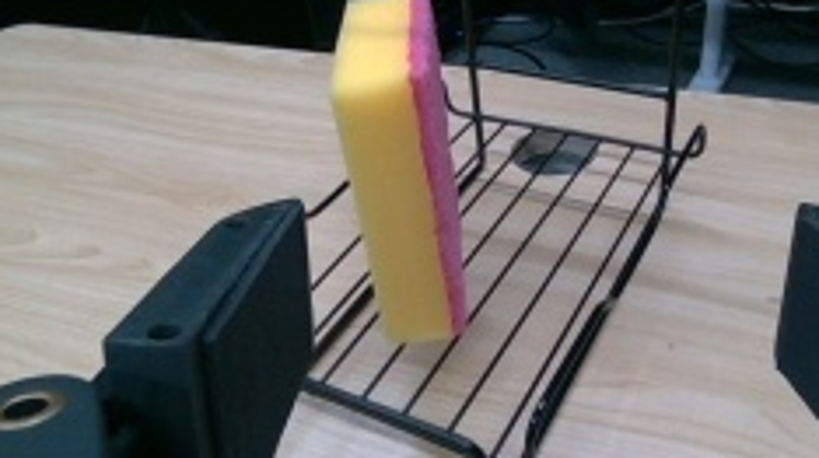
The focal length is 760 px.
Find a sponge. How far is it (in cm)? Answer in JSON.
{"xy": [386, 75], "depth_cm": 22.2}
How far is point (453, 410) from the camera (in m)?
0.303
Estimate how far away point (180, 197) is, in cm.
44.2
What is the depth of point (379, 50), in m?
0.236
